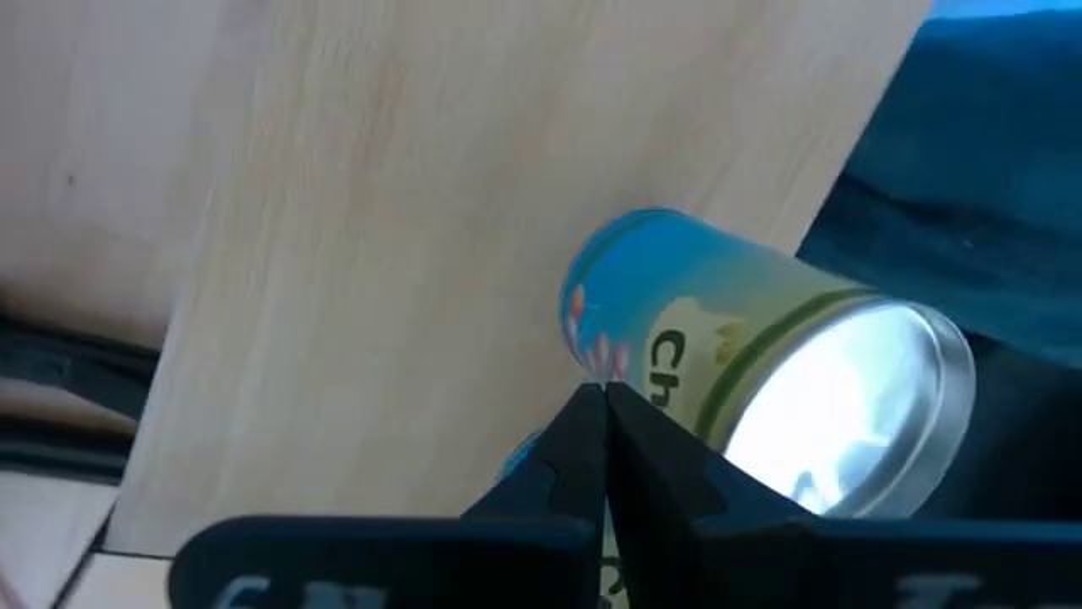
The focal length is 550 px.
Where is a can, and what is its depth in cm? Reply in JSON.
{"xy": [808, 371], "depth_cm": 11.9}
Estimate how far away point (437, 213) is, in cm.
16.7
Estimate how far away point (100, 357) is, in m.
0.271
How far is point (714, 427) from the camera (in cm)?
11.2
